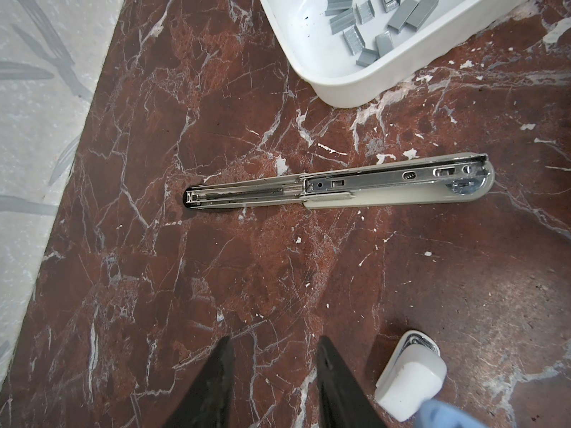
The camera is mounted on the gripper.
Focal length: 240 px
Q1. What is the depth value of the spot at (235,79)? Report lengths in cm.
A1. 29 centimeters

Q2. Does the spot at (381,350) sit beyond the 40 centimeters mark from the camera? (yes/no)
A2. No

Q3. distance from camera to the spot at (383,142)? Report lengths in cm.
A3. 23 centimeters

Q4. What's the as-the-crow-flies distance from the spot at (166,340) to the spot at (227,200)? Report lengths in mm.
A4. 187 millimeters

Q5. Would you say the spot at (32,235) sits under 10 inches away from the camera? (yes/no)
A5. No

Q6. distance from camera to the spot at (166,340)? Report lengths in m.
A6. 0.29 meters

